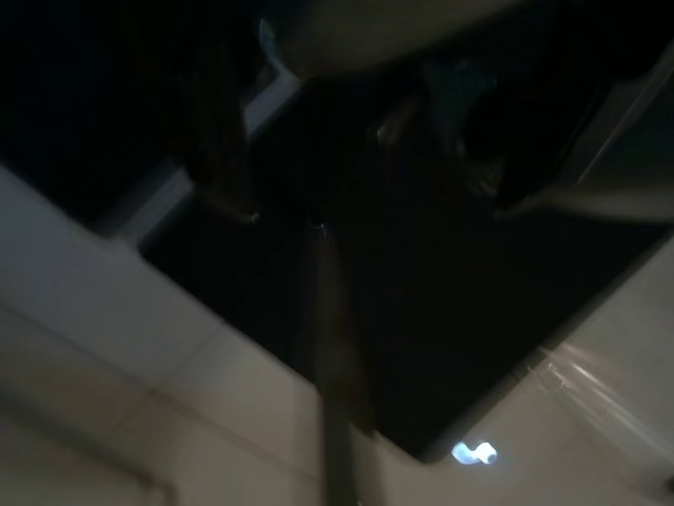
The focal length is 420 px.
> Is the gap between the camera and the spot at (83, 462) smaller than 540 millimetres? Answer yes or no.
No.
> From this vantage point, how far off is the spot at (180, 366) in millimetres? Answer in a sentence.
From the viewpoint of this photo, the spot at (180, 366) is 850 millimetres away.
> Looking at this photo, what's the depth of the spot at (67, 371) in millimetres? Answer in a sentence.
The camera sees the spot at (67, 371) at a depth of 831 millimetres.
> Estimate the true distance between the spot at (180, 366) and the spot at (67, 371). Measure in millimetres. Answer in a sentence.
Measured point to point, the spot at (180, 366) and the spot at (67, 371) are 222 millimetres apart.
> The spot at (107, 416): more than 400 millimetres from the lens or not? Answer yes or no.
Yes.
> If I'm looking through this camera, how far away is the spot at (62, 387) in millimetres? Answer in a sentence.
The depth of the spot at (62, 387) is 835 millimetres.
